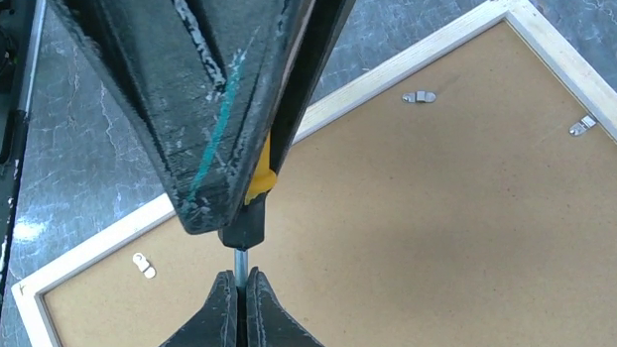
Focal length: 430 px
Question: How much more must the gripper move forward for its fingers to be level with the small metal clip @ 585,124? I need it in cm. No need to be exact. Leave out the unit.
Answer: 15

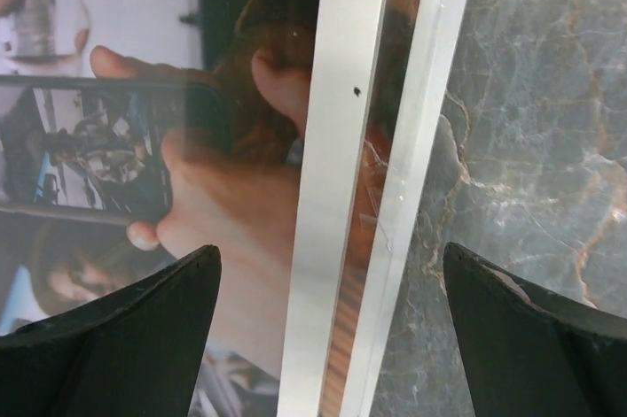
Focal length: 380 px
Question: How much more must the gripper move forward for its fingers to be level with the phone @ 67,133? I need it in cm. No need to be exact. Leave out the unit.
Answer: 6

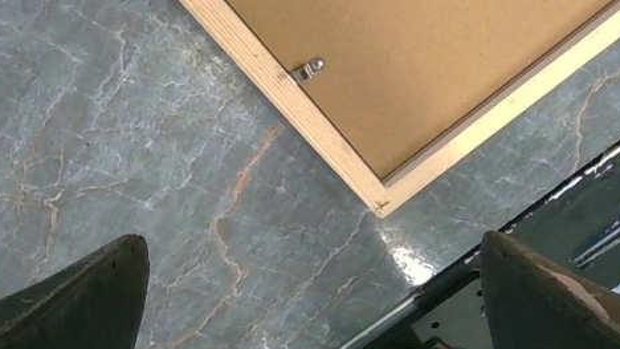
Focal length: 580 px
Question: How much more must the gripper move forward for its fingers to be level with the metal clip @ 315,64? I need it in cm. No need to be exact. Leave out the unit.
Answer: 16

